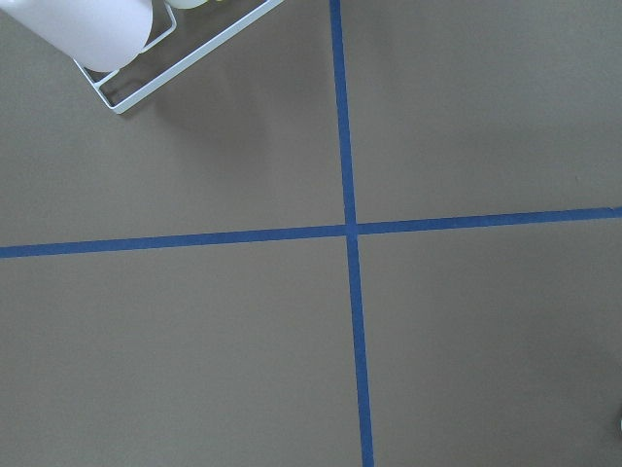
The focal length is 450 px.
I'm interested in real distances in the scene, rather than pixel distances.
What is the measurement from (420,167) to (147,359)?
0.297 metres

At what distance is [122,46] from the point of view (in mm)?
316

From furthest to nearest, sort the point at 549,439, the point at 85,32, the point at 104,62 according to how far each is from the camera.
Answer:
the point at 549,439 > the point at 104,62 > the point at 85,32

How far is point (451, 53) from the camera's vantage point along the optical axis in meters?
0.414

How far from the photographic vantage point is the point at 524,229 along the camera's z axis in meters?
0.403

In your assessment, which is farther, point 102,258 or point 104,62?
point 102,258

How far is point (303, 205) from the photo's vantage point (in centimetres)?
40.6

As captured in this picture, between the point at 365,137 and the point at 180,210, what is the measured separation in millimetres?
180

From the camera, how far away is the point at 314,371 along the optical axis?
1.303 ft

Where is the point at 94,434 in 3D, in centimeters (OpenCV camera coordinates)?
(-19.0, 17.4, 39.6)

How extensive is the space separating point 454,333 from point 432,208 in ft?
0.366

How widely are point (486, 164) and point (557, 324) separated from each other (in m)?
0.154

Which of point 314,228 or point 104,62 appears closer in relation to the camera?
point 104,62

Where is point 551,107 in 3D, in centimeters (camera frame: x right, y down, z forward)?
(21.8, -11.7, 41.0)

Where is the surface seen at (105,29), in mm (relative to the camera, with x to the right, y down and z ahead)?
(-136, -136, 297)

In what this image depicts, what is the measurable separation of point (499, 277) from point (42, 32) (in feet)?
1.285

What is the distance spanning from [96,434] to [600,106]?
53.7cm

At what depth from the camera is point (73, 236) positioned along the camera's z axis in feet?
1.335

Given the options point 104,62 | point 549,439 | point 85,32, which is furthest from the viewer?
point 549,439

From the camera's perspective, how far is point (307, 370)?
1.303 ft

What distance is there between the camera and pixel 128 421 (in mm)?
396

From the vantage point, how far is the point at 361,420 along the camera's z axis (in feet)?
1.292
